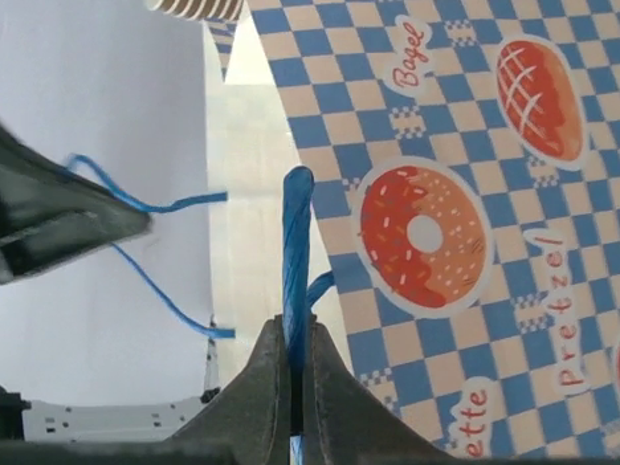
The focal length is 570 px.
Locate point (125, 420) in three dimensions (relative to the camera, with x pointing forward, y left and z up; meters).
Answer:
(0.558, 0.185, -0.188)

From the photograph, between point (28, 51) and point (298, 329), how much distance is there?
2.534 feet

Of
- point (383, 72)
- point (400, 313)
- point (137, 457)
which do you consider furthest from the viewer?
point (383, 72)

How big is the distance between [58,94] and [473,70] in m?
0.714

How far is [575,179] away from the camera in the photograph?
201mm

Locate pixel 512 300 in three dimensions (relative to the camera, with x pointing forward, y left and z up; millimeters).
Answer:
(183, -65, -22)

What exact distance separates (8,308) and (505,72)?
2.577 feet

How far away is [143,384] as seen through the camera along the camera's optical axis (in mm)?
923

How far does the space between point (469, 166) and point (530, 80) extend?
0.045 meters

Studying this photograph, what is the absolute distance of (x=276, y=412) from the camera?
0.280 feet

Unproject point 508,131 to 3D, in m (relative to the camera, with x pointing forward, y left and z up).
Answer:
(0.199, -0.068, 0.034)

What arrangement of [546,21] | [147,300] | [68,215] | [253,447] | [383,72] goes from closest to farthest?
[253,447]
[383,72]
[546,21]
[68,215]
[147,300]

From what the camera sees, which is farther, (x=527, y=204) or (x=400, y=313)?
(x=527, y=204)

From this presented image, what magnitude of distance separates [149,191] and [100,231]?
56.9cm

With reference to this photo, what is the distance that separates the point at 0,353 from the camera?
797 millimetres

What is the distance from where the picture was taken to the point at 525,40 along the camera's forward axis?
0.698ft

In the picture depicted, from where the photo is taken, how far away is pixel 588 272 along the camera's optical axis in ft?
0.631

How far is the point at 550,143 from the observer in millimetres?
203

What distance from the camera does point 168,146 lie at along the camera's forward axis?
0.875 meters

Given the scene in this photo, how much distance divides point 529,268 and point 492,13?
3.74 inches

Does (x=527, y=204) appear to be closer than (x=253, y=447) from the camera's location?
No

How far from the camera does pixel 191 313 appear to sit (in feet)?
3.105
